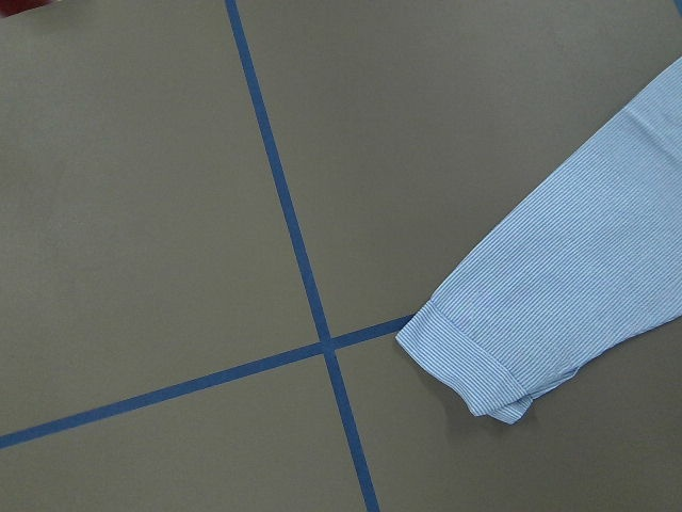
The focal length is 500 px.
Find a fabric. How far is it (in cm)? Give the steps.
Position in the image: (577, 274)
Edges: (532, 192), (655, 326)
Size in pixels = √((655 - 532)² + (326 - 192)²) = 182 px
Actual size ≈ 14.8 cm
Distance from the camera = focal length × actual size / size in pixels = 500 × 14.8 / 182 = 40.7 cm
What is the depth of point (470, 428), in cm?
40.0
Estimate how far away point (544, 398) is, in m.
0.401
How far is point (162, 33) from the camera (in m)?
0.475
